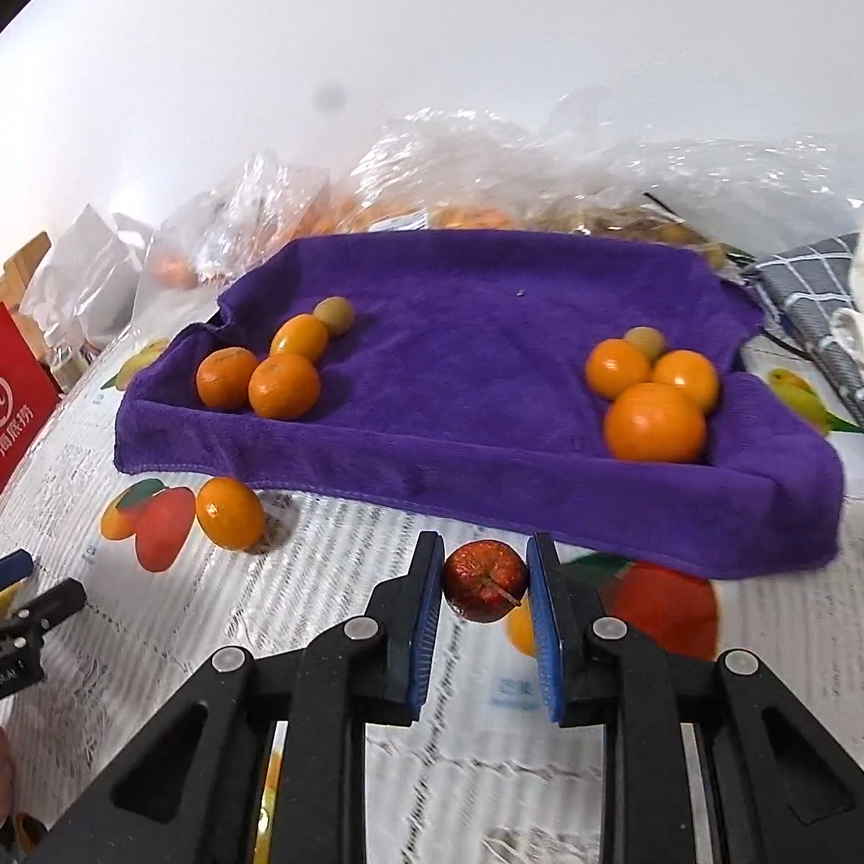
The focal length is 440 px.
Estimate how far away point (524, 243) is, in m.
0.292
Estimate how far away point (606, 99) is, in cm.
25.5
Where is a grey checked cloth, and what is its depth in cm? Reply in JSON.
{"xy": [801, 270], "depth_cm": 24.6}
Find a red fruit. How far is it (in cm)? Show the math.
Position in the image: (485, 574)
Endpoints: (451, 605), (517, 554)
Apparent span = sqrt((517 - 451)^2 + (605 - 554)^2) = 83 px
Real span: about 2.2 cm
Depth = focal length * real span / apparent span = 440 * 2.2 / 83 = 11.7 cm
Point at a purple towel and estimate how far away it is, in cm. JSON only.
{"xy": [454, 404], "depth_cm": 22.1}
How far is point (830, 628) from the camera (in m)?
0.127
